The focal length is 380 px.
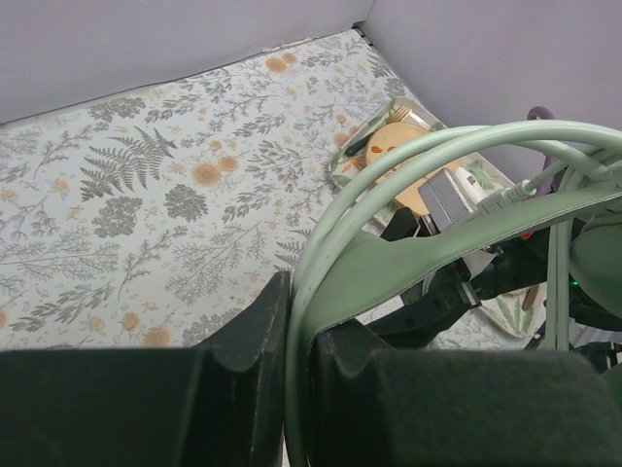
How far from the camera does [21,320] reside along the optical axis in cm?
42.6

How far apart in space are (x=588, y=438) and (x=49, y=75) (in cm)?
65.5

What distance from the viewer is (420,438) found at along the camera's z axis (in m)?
0.03

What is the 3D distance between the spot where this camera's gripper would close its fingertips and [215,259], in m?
0.40

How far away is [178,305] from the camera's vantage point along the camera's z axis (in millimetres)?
486

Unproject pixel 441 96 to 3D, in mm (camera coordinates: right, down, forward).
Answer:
(303, -307, 829)

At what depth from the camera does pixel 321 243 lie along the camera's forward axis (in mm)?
116

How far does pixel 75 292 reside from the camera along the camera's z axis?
17.92 inches

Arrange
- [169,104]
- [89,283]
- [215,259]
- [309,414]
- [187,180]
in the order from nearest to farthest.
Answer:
[309,414] < [89,283] < [215,259] < [187,180] < [169,104]

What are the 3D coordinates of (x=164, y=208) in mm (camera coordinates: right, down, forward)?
(-195, -40, 535)

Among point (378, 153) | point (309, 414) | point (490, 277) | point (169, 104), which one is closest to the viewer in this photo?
point (309, 414)

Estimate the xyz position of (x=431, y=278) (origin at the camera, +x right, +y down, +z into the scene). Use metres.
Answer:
(0.101, 0.033, 0.300)

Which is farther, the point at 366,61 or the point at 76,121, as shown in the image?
the point at 366,61

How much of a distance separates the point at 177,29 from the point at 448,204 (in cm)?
53.8

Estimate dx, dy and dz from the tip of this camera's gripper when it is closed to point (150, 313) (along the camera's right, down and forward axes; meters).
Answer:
(-0.189, 0.077, 0.322)

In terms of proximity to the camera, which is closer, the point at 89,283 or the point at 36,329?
the point at 36,329

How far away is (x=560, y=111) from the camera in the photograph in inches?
26.58

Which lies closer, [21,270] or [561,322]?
[561,322]

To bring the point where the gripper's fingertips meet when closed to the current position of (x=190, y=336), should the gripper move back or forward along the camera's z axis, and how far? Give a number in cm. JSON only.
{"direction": "forward", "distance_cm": 32.6}

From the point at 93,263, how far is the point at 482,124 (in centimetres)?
75.9

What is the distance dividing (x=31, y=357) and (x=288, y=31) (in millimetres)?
823

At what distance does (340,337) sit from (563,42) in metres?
0.77

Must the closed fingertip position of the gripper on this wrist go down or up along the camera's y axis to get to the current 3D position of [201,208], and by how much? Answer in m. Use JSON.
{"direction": "up", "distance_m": 0.059}

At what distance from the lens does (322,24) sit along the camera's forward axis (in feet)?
2.61

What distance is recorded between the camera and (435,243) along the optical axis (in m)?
0.11

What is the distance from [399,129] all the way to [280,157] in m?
0.25

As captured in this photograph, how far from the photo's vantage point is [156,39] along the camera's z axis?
0.57 meters
